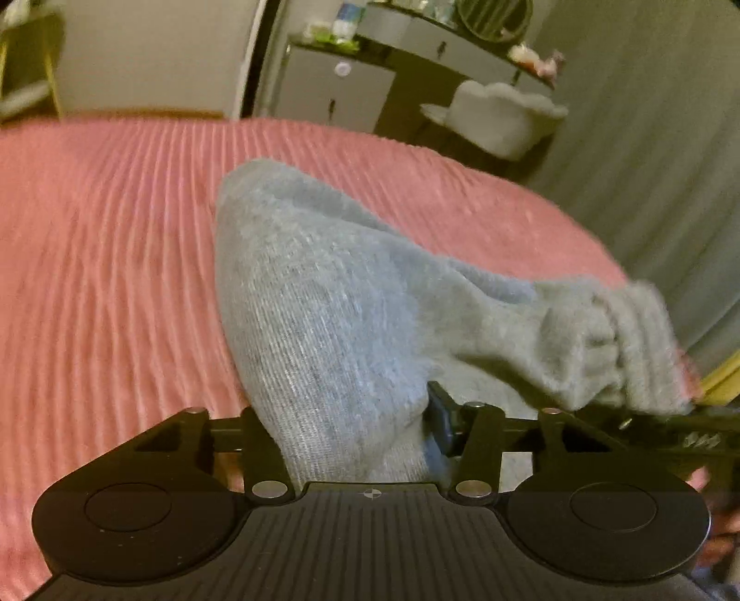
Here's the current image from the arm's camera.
**Question:** Is the surface at (611, 471) or is the surface at (243, 322) the farther one from the camera?
**Answer:** That would be the surface at (243, 322).

**Question:** Quick sanity check: the surface at (592, 142) more than 3000 mm out from the camera? Return a boolean.
**Answer:** false

**Question:** Say which is nearer to the lens: the surface at (607, 119) or the surface at (498, 232).
**Answer:** The surface at (498, 232) is closer to the camera.

**Question:** When you look at this picture and think about how far things are from the camera, which would you say is nearer, the surface at (172, 399) or the surface at (235, 91)?
**Answer:** That's the surface at (172, 399).

